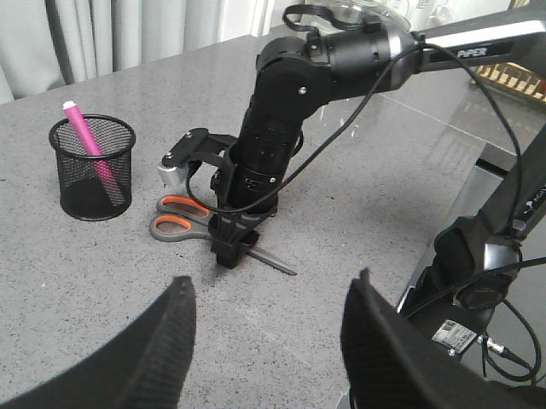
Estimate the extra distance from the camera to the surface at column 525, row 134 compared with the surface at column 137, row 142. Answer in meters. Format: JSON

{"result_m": 0.296}

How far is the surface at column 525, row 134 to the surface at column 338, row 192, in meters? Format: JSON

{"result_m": 0.554}

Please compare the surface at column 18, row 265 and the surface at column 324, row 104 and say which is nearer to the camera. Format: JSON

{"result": "surface at column 324, row 104"}

